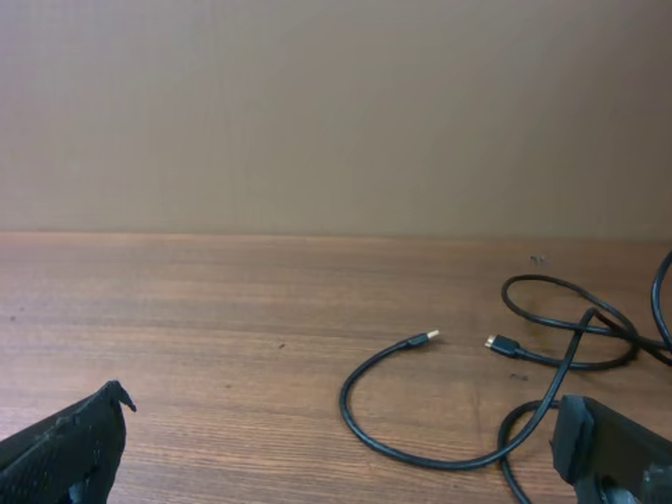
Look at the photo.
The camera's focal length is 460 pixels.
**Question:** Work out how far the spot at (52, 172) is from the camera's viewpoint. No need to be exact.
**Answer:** Approx. 66 cm.

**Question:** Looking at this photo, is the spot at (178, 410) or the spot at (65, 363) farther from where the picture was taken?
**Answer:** The spot at (65, 363).

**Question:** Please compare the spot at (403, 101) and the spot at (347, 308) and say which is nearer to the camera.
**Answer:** The spot at (347, 308).

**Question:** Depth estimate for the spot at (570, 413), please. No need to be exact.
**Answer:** Approx. 9 cm.

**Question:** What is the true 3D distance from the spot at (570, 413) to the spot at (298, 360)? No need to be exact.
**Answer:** Approx. 32 cm.

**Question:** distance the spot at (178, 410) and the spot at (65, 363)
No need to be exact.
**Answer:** Approx. 14 cm.

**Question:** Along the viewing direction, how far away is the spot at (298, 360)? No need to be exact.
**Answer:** Approx. 40 cm.

